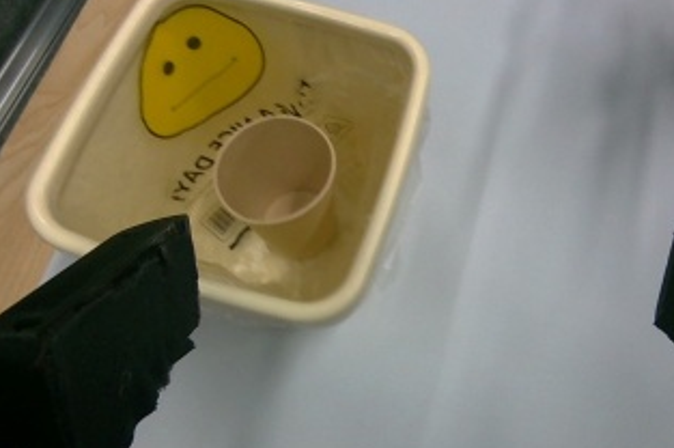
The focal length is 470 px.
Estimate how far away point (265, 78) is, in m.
0.292
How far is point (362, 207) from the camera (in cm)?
34.6
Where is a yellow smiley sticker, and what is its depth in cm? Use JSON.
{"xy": [197, 63], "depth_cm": 28.0}
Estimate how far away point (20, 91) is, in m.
1.081
